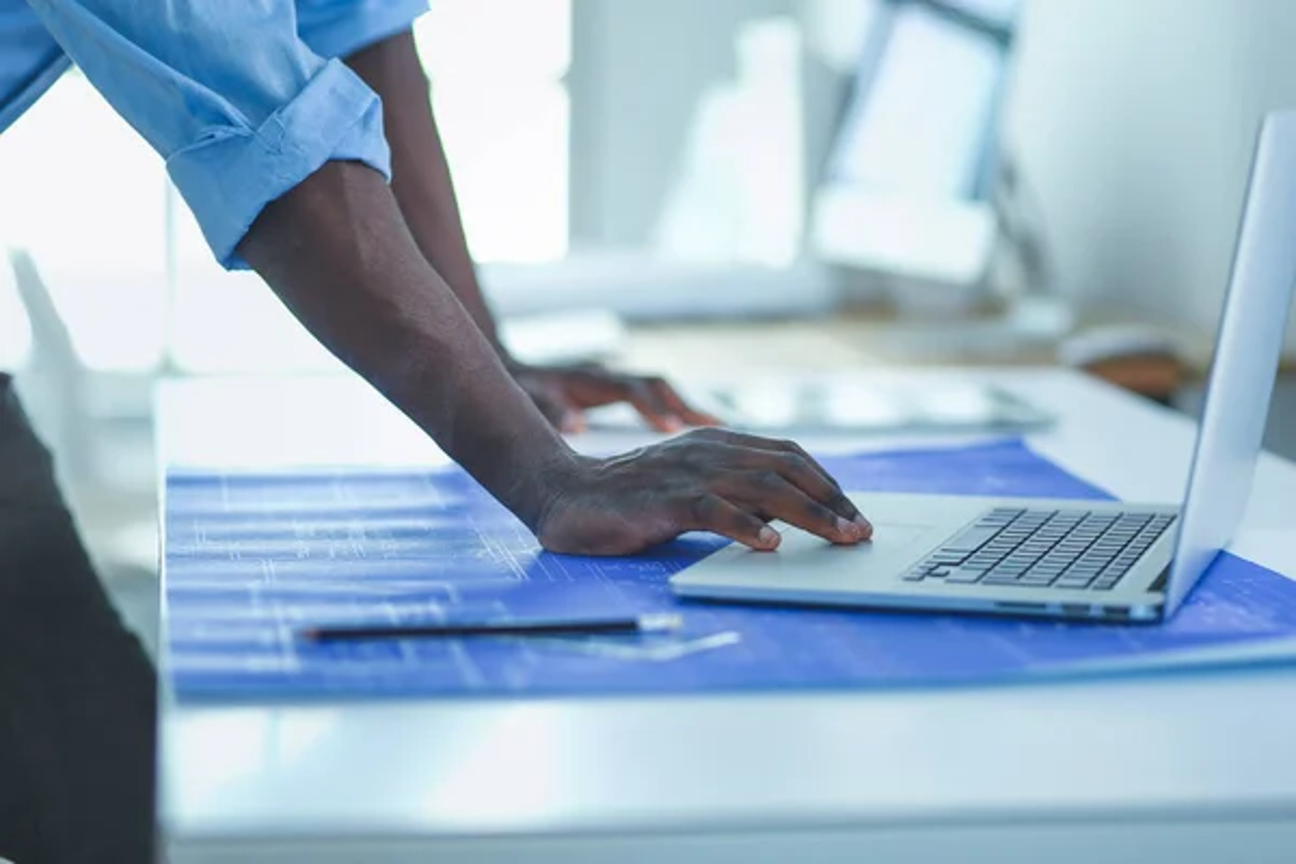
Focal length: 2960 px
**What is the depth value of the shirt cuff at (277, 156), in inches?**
58.5 inches

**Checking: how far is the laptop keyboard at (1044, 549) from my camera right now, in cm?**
144.6 centimetres

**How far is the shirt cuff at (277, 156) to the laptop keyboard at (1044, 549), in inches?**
16.9 inches

